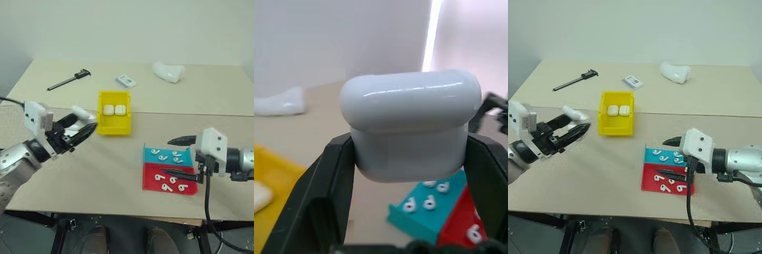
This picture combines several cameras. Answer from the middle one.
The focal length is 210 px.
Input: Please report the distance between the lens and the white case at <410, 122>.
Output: 7.4 cm.
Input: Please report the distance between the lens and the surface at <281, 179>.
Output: 27.8 cm.
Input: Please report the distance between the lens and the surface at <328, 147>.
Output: 8.2 cm.
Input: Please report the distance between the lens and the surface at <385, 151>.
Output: 8.7 cm.
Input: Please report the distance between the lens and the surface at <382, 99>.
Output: 7.2 cm.
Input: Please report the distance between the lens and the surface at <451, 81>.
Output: 7.3 cm.
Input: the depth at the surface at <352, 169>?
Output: 9.1 cm.
